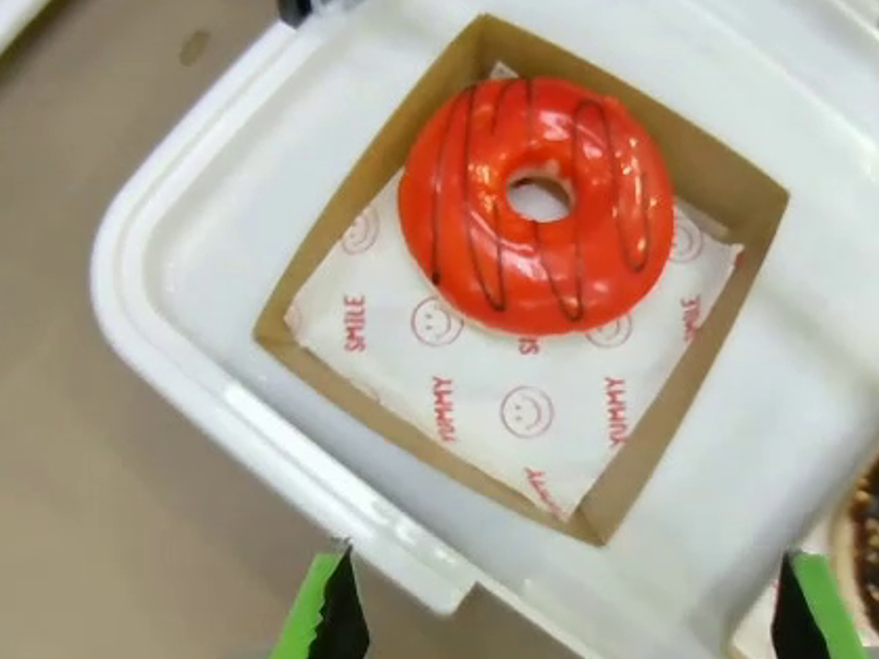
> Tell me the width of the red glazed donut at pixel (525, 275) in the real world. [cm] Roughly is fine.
Roughly 9 centimeters
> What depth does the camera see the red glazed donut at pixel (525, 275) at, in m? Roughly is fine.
Roughly 0.23 meters
